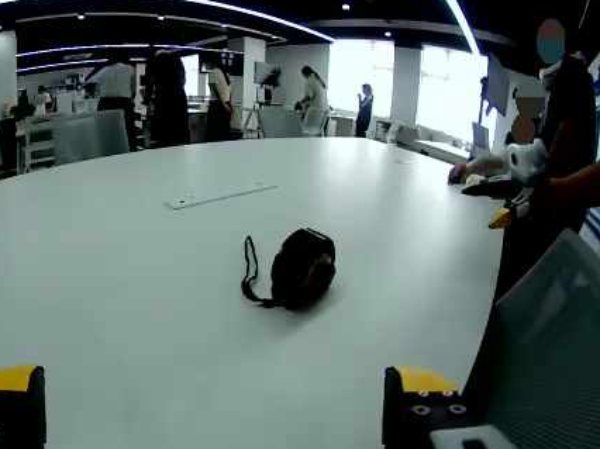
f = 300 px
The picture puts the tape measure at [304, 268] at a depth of 13.3 inches.
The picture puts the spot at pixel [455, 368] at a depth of 11.0 inches.
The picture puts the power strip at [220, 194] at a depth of 25.3 inches.
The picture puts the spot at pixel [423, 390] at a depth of 3.5 inches.
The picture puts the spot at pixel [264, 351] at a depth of 10.7 inches.
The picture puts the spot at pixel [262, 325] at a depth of 12.0 inches.
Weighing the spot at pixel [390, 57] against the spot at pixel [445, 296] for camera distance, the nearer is the spot at pixel [445, 296].
